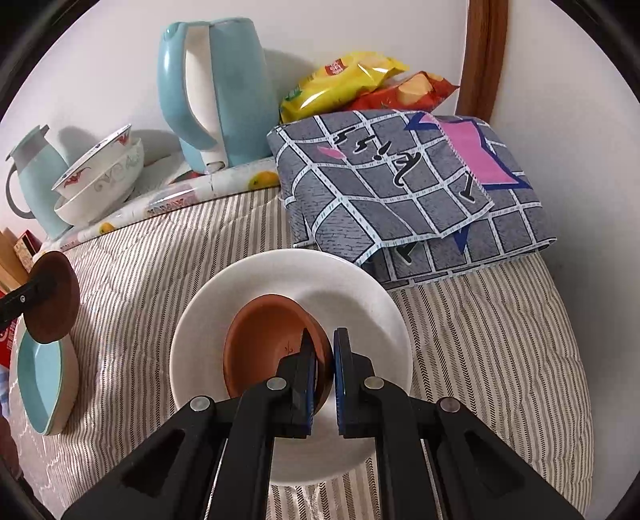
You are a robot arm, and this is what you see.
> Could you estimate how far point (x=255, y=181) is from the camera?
9.6 inches
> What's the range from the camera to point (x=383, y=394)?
2.8 inches
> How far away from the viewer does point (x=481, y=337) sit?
6.3 inches
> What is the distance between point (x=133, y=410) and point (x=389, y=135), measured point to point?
13.4 inches
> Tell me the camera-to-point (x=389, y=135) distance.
8.0 inches
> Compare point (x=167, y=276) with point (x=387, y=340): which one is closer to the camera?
point (x=387, y=340)
